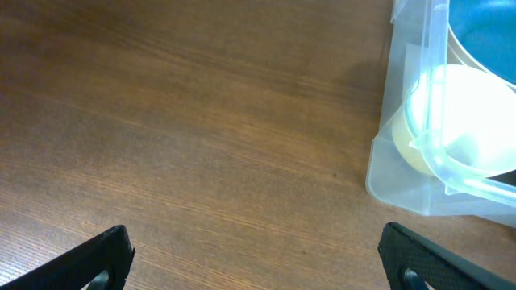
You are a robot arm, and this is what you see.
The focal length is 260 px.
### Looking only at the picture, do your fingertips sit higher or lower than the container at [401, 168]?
lower

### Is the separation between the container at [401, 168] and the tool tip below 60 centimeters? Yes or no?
yes

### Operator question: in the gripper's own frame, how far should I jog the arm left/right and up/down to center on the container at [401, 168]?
right: 16.6 centimeters, down: 8.5 centimeters

